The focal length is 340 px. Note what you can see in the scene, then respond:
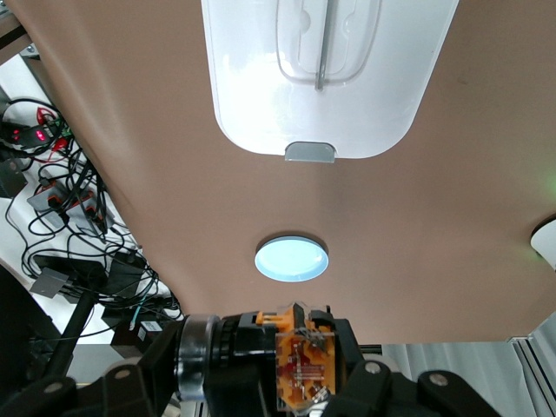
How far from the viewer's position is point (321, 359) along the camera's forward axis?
13.3cm

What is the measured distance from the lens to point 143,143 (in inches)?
24.19

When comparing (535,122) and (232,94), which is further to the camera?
(535,122)

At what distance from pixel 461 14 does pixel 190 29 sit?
1.218 feet

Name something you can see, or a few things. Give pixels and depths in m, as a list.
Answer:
- blue plate (292,258): 0.857 m
- box (261,104): 0.387 m

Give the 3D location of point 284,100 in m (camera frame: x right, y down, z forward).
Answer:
(0.005, -0.125, 0.383)

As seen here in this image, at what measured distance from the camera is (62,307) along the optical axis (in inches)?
41.84

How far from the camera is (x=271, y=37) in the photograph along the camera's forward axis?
1.101ft

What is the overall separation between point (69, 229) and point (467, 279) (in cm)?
102.6

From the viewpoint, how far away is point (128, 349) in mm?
1072

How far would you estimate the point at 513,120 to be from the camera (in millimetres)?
561

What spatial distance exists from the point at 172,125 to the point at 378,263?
0.605m

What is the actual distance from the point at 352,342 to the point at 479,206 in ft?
2.325

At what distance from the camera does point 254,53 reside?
0.347 meters

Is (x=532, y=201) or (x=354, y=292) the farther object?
(x=354, y=292)

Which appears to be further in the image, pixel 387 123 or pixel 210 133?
pixel 210 133

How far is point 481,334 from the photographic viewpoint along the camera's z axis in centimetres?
119.6

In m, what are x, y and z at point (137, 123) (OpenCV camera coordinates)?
(-0.248, -0.150, 0.583)
